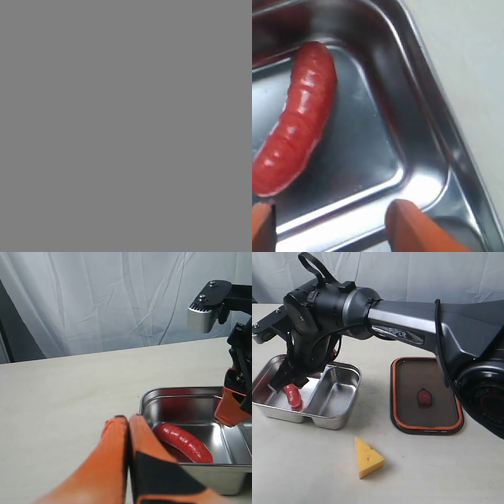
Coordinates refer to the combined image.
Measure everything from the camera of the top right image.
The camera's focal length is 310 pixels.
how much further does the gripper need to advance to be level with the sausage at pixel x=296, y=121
Close to 0.058 meters.
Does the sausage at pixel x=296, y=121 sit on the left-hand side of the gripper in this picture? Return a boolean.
True
